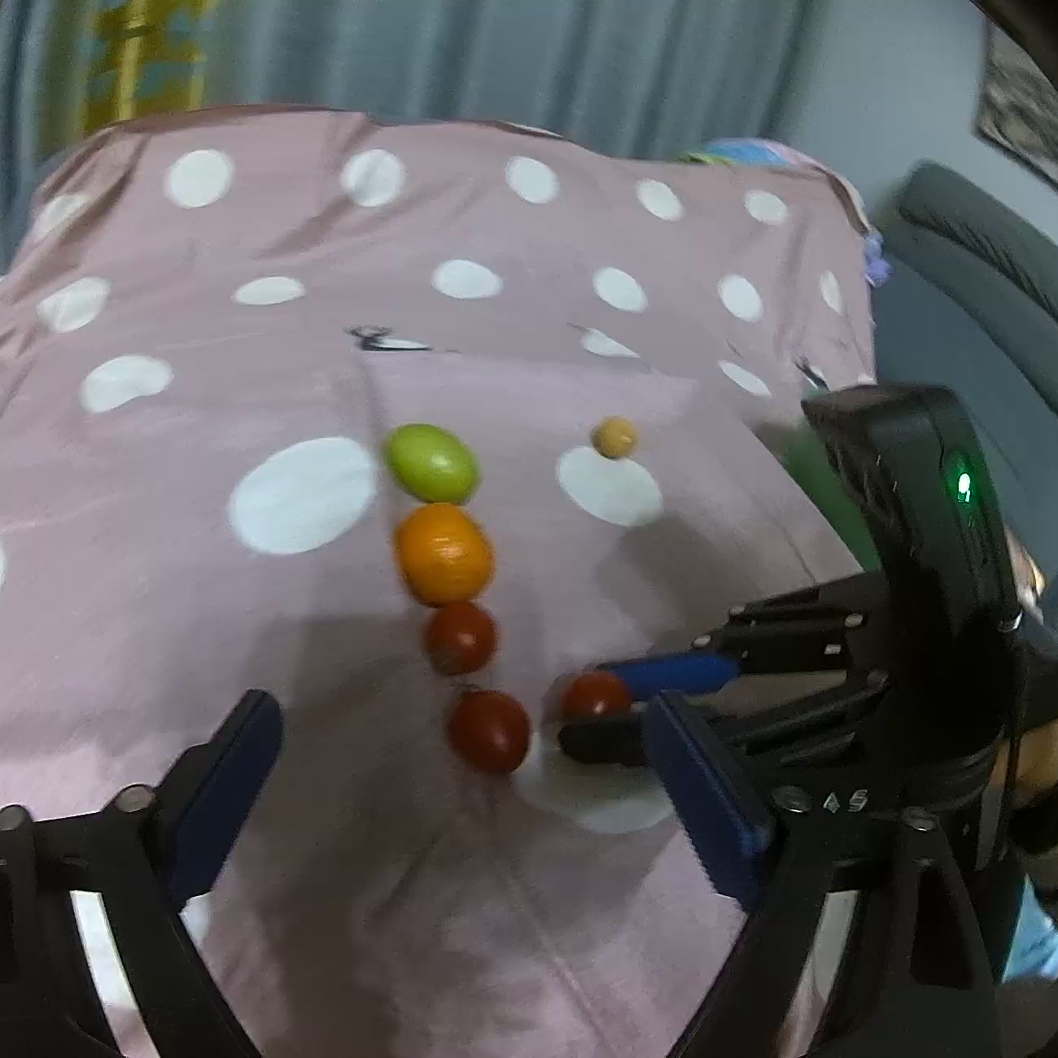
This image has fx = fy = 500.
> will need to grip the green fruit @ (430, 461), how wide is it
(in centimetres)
The green fruit @ (430, 461): about 5.0 centimetres.
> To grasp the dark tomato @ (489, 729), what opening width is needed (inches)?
Best guess: 1.1 inches.
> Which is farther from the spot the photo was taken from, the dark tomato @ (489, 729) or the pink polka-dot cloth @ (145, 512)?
It would be the pink polka-dot cloth.
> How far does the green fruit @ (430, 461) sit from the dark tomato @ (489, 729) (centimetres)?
Straight line: 13.4 centimetres.
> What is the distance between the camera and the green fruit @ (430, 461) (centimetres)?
Its depth is about 24.1 centimetres.
